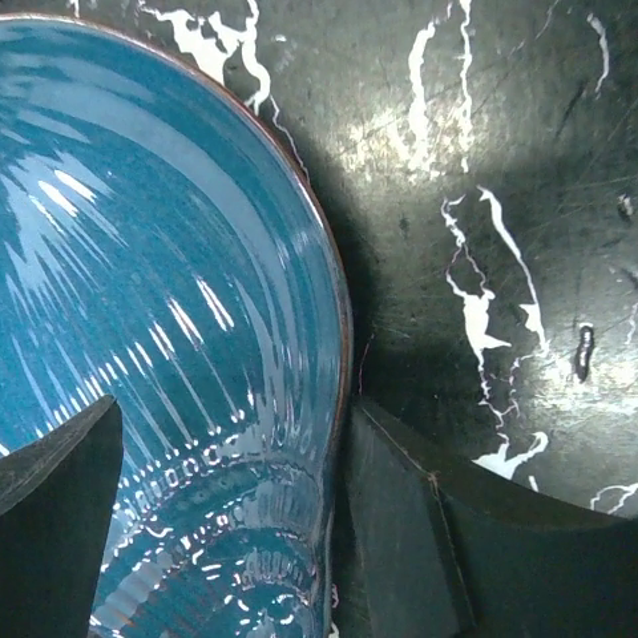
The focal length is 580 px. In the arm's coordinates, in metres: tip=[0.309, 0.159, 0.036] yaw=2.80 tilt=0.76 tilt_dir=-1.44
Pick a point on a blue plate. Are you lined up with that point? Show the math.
Blue plate: at (112, 265)
Spot straight below the gripper: (226, 380)
Offset right in the picture: about -0.034 m
Offset up in the picture: about 0.031 m
Picture right, in the arm's axes = (cos(yaw), sin(yaw)) = (cos(2.80), sin(2.80)) = (-0.942, 0.335)
Picture up, in the arm's axes = (-sin(yaw), cos(yaw)) = (-0.335, -0.942)
Move = offset right * picture right + offset up * picture up = -0.034 * (-0.942, 0.335) + 0.031 * (-0.335, -0.942) = (0.022, -0.041) m
New position = tip + move = (0.309, 0.159) + (0.022, -0.041) = (0.331, 0.118) m
Length of the move = sqrt(0.022^2 + (-0.041)^2) = 0.047 m
Lined up (within 0.02 m)? 0.047 >= 0.02, so no
